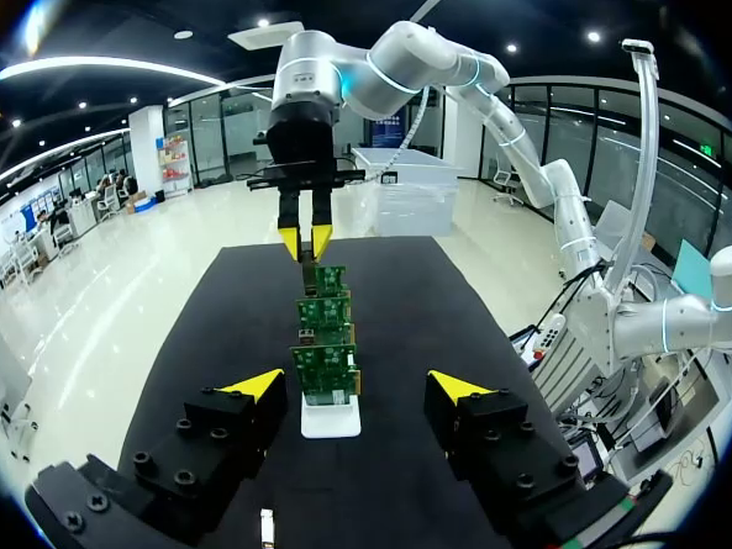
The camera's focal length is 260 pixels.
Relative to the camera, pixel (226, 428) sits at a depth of 6.6 cm.
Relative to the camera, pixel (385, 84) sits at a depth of 30.7 cm.
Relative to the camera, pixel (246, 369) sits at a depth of 37.9 cm.
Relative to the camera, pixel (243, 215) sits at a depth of 324.2 cm.
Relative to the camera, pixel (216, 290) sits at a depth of 56.2 cm.
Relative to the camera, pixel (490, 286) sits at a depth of 197.0 cm.
